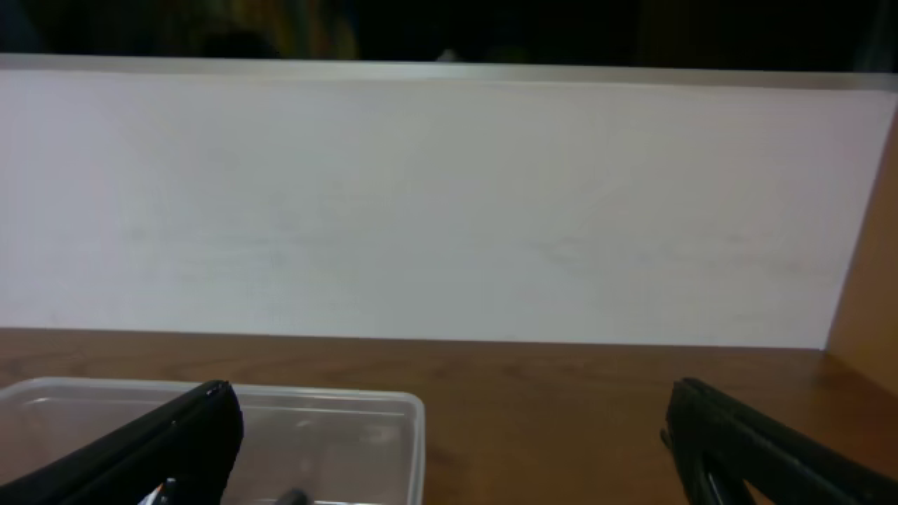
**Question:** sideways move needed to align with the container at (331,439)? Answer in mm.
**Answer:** Close to 89 mm left.

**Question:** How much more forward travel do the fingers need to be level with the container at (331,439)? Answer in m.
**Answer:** 0.186 m or so.

